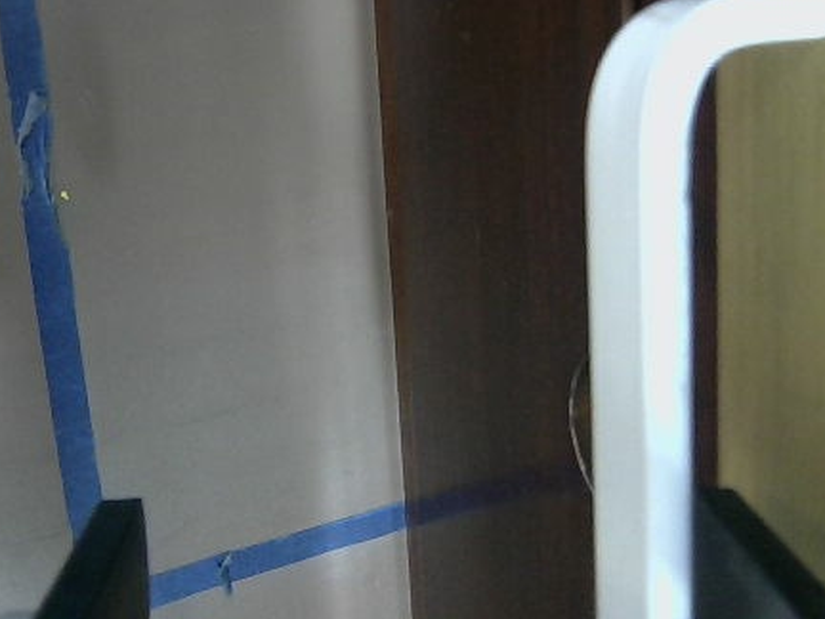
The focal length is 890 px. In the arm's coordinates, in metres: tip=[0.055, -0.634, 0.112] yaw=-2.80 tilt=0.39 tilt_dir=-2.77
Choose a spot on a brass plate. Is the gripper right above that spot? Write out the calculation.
Brass plate: at (814, 214)
Spot straight below the gripper: (241, 356)
Error right in the picture ~ 0.044 m
Error up in the picture ~ 0.057 m
Picture right, in the arm's axes = (cos(yaw), sin(yaw)) = (cos(-2.80), sin(-2.80)) = (-0.942, -0.335)
Picture up, in the arm's axes = (-sin(yaw), cos(yaw)) = (0.335, -0.942)
Move = error right * picture right + error up * picture up = 0.044 * (-0.942, -0.335) + 0.057 * (0.335, -0.942) = (-0.022, -0.068) m
New position = tip + move = (0.055, -0.634) + (-0.022, -0.068) = (0.033, -0.702) m
Length of the move = sqrt((-0.022)**2 + (-0.068)**2) = 0.071 m
Lined up (within 0.02 m)? 0.071 >= 0.02, so no
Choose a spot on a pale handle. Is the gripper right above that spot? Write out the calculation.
Pale handle: at (640, 310)
Spot straight below the gripper: (241, 356)
Error right in the picture ~ 0.014 m
Error up in the picture ~ 0.045 m
Picture right, in the arm's axes = (cos(yaw), sin(yaw)) = (cos(-2.80), sin(-2.80)) = (-0.942, -0.335)
Picture up, in the arm's axes = (-sin(yaw), cos(yaw)) = (0.335, -0.942)
Move = error right * picture right + error up * picture up = 0.014 * (-0.942, -0.335) + 0.045 * (0.335, -0.942) = (0.002, -0.047) m
New position = tip + move = (0.055, -0.634) + (0.002, -0.047) = (0.057, -0.681) m
Length of the move = sqrt(0.002**2 + (-0.047)**2) = 0.047 m
Lined up (within 0.02 m)? 0.047 >= 0.02, so no
